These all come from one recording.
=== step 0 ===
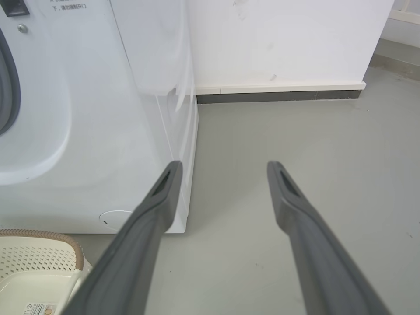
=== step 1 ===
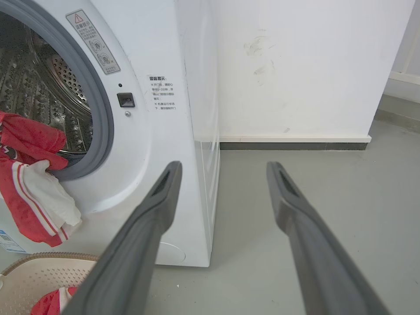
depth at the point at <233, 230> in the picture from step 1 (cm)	68.0
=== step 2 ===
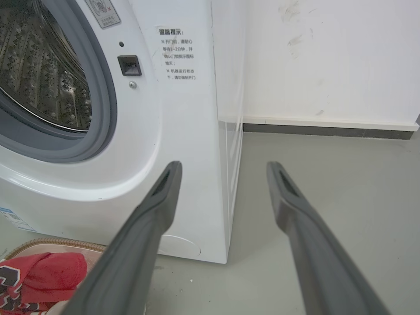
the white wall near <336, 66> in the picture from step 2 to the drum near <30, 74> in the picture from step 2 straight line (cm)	90.8
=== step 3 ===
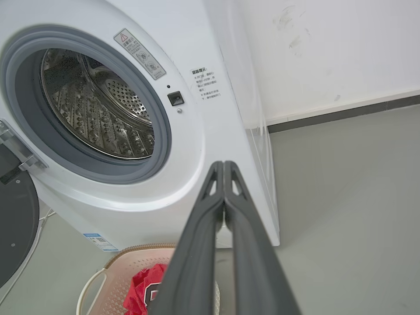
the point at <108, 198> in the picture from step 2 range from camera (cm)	39.9
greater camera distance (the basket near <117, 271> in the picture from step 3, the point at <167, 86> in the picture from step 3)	basket near <117, 271> in the picture from step 3
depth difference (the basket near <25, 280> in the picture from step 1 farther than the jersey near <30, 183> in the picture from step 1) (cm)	14.0
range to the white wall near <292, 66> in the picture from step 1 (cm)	79.4
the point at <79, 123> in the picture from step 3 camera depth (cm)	69.6
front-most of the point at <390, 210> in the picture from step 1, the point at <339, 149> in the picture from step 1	point at <390, 210> in the picture from step 1
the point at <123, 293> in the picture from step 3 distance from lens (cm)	58.0
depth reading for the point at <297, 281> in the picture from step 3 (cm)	50.9
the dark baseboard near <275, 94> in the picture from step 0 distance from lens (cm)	86.0
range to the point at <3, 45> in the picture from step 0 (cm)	22.4
